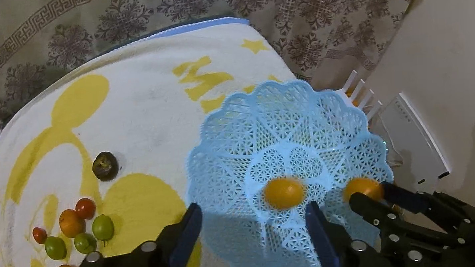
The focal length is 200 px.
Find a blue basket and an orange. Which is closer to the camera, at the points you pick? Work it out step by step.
Blue basket: pixel (291, 129), depth ≈ 26.2 cm
Orange: pixel (284, 194), depth ≈ 20.4 cm
Comparison: 20.4 < 26.2
Answer: orange
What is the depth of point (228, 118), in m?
0.223
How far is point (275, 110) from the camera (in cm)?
25.1
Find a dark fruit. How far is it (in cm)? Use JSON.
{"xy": [105, 166], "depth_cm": 20.9}
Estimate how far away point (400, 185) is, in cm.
82.4
